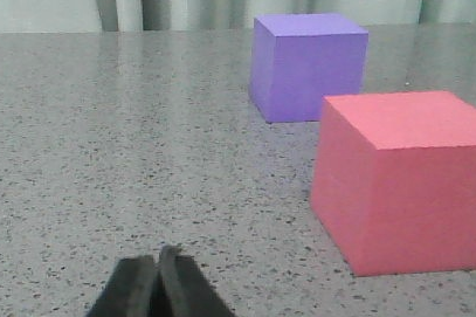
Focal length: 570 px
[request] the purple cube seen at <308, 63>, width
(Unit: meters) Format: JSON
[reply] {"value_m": 0.080}
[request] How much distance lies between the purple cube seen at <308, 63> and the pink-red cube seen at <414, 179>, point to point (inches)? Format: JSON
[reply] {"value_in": 6.5}
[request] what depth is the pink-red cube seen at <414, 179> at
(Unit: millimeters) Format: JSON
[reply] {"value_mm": 222}
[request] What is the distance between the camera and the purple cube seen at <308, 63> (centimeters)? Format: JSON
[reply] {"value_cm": 37.2}
